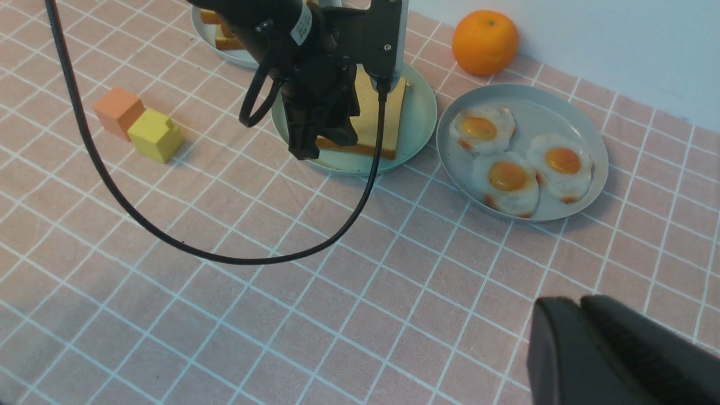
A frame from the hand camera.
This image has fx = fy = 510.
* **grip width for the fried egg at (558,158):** 8.3 cm
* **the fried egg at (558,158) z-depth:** 56.8 cm
